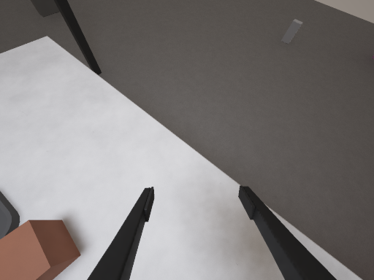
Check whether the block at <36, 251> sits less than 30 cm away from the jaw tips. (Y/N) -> Y
